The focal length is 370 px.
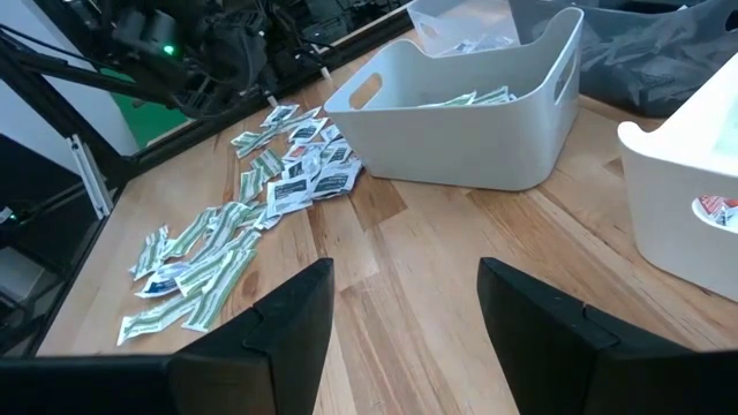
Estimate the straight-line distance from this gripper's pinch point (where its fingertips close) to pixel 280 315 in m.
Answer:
0.049

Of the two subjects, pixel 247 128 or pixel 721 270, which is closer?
pixel 721 270

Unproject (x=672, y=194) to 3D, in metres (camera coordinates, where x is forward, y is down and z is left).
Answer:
(0.163, -0.006, -0.132)

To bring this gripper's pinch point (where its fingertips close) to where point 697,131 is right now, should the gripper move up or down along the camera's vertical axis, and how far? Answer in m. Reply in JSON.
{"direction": "up", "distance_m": 0.058}

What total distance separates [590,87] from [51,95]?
754 millimetres

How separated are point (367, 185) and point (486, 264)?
0.276 meters

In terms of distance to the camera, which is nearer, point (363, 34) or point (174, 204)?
point (174, 204)

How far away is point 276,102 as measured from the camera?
667 millimetres

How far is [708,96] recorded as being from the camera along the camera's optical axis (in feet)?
0.650

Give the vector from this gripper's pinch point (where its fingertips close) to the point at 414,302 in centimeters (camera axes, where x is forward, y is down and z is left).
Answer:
(13.9, 4.5, -1.6)

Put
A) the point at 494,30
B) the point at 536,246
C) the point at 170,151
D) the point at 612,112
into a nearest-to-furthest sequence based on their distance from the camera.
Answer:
the point at 536,246, the point at 612,112, the point at 494,30, the point at 170,151

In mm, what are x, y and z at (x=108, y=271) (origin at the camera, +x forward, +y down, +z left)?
(456, 79, 329)

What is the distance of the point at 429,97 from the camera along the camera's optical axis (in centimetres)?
41.8

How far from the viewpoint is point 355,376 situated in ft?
0.736

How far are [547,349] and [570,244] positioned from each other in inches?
7.42

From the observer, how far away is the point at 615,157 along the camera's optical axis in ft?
0.896

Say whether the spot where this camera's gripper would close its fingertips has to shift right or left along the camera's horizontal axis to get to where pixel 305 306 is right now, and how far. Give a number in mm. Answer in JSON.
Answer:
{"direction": "left", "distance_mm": 25}

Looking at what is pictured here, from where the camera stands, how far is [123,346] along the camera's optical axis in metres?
0.331

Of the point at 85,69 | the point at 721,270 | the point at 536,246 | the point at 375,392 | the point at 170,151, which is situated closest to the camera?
the point at 721,270

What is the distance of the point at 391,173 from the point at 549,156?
0.139m

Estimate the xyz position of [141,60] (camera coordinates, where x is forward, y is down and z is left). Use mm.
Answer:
(403, -161, 256)

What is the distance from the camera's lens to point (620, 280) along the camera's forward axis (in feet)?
0.677

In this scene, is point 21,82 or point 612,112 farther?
point 21,82

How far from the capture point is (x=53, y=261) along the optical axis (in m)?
0.543

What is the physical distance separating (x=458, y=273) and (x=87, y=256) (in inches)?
20.83

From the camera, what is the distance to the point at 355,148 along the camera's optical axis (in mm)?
349
